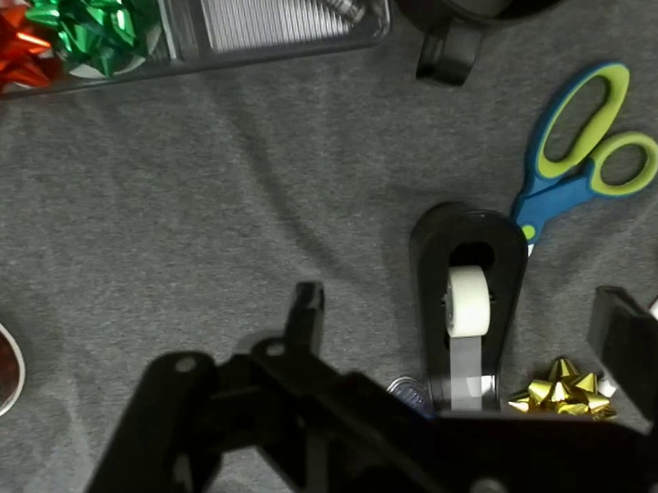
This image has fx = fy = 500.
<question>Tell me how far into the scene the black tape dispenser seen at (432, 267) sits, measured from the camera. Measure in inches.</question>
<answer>10.8 inches</answer>
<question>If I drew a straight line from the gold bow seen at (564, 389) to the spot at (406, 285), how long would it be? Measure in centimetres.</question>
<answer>13.7 centimetres</answer>
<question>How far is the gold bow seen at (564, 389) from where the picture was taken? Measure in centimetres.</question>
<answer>34.7 centimetres</answer>
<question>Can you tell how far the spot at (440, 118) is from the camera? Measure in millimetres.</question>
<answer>312 millimetres</answer>
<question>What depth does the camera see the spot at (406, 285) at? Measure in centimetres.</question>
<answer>34.6 centimetres</answer>
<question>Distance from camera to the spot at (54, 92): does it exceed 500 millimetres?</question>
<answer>No</answer>
